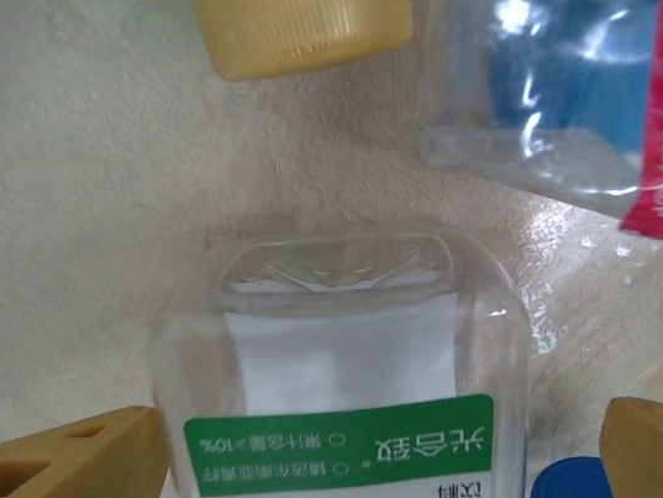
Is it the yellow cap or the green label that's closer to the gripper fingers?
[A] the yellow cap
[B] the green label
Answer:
B
